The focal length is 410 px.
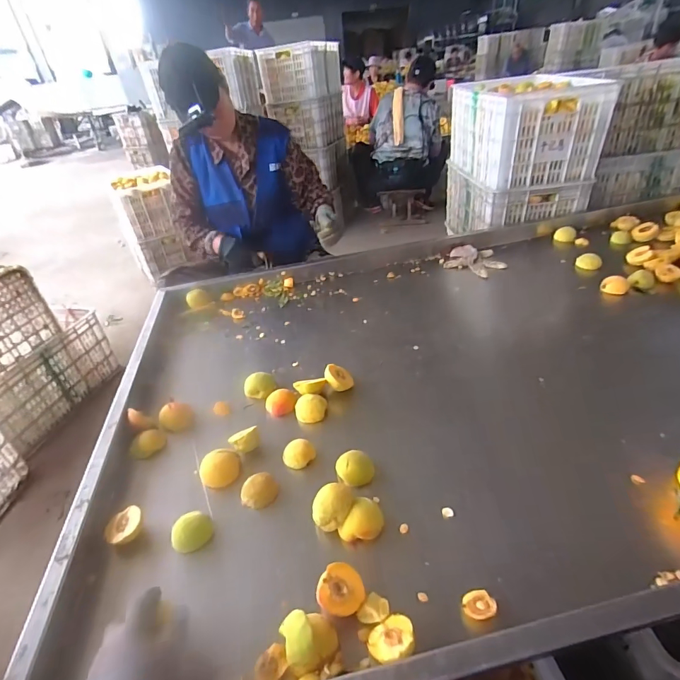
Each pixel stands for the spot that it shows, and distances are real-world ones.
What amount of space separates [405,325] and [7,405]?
4.154ft

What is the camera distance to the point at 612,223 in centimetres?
136.1

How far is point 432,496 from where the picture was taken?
0.609 metres

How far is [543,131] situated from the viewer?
1253 mm

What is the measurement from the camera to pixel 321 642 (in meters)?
0.448

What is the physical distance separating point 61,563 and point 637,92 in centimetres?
198.4

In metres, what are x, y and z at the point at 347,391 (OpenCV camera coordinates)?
(0.016, 0.109, 0.848)

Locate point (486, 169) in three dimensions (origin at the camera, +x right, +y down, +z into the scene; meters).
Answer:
(0.498, -0.579, 1.374)

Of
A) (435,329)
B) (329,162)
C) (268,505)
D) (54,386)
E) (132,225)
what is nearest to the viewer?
(268,505)

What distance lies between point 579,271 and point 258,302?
3.120ft

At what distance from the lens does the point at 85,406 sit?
151.5cm

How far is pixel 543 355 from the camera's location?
0.804m

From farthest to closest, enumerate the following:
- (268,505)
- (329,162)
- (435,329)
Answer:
1. (329,162)
2. (435,329)
3. (268,505)

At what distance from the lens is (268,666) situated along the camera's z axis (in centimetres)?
44.2

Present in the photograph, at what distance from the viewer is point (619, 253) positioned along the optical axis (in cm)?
130.3

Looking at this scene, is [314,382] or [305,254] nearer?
[314,382]

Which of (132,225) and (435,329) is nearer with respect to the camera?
(435,329)

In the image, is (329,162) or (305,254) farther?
(329,162)

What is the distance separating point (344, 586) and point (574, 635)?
246 mm

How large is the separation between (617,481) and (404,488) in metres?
0.316

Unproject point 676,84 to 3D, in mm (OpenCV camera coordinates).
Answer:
(1134, -861, 1364)

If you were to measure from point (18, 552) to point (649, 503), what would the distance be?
1504 mm

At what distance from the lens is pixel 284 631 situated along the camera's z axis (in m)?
0.442
